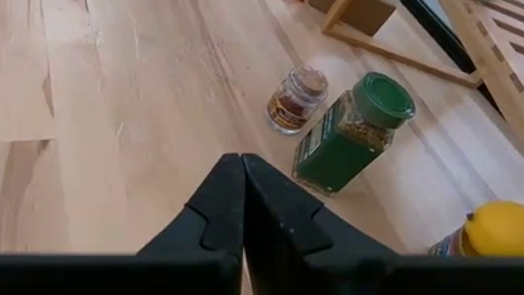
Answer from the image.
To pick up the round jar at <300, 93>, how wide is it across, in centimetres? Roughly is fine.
I'd say 4 centimetres.

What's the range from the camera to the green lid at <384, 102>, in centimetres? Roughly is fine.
Around 29 centimetres.

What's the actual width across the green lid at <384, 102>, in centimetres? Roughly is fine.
Something like 4 centimetres.

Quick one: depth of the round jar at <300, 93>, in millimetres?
About 359 millimetres.

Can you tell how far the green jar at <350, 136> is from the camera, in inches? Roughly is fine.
Around 12 inches.

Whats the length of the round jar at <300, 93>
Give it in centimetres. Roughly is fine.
Somewhere around 6 centimetres.

